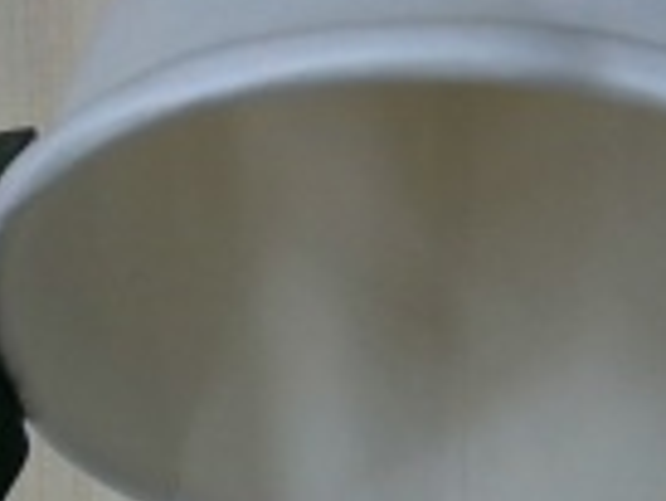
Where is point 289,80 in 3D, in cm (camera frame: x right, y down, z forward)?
(-0.2, -0.9, 5.7)

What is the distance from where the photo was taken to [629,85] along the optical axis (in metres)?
0.057

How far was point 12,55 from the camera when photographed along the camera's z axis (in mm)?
190

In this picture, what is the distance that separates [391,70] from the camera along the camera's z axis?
56 mm

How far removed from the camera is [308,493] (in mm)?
90

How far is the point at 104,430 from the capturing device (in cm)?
8.5

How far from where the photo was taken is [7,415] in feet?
0.264

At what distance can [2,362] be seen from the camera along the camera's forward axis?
78 mm

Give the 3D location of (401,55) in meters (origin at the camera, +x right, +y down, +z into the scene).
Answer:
(0.004, -0.010, 0.056)

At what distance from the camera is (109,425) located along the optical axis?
85 mm

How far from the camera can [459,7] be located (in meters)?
0.057

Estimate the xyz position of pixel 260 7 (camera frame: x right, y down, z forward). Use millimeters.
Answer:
(-4, -14, 60)
